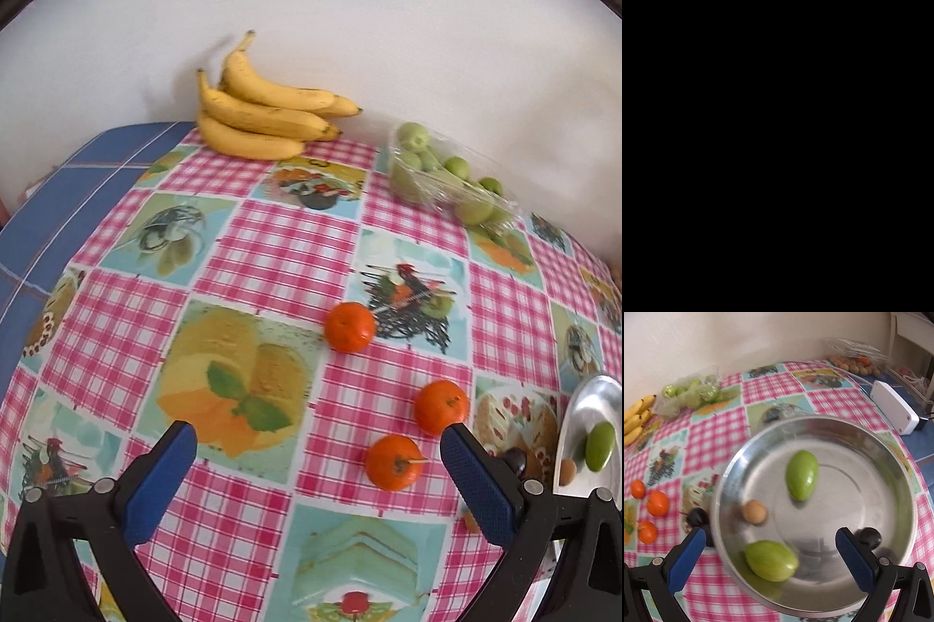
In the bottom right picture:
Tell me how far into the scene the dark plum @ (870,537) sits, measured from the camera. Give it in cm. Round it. 13
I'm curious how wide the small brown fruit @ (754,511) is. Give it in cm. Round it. 3
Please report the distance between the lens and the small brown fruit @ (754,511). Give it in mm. 162
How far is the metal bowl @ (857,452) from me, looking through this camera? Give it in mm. 183
